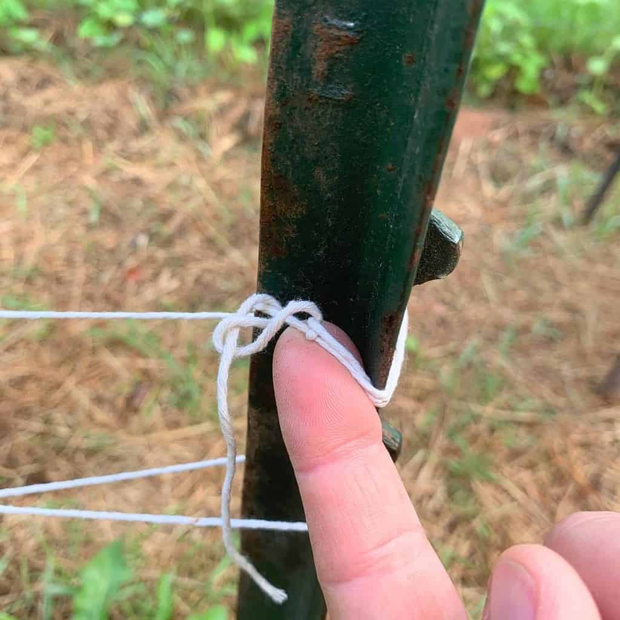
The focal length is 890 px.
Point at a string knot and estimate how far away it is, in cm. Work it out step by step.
Position in the image: (264, 323)
Endpoints: (213, 338), (318, 309)
Apparent size = √((318 − 213)² + (338 − 309)²) = 109 px
Real size ≈ 2.1 cm
Distance from the camera = focal length × real size / apparent size = 890 × 2.1 / 109 = 17.1 cm
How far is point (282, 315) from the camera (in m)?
0.165
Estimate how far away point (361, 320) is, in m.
0.168
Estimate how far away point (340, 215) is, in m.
0.159
